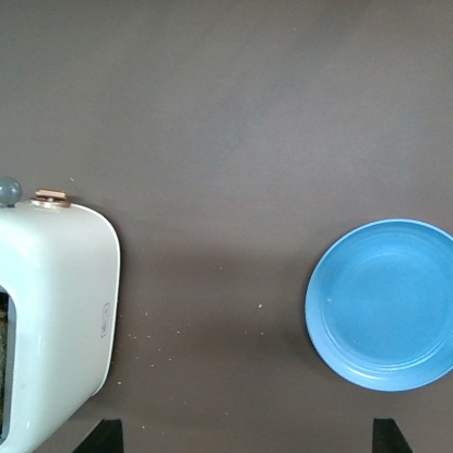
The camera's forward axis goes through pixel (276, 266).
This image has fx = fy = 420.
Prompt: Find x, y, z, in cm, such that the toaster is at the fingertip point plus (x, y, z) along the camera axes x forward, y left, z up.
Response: (17.1, 17.7, 7.1)

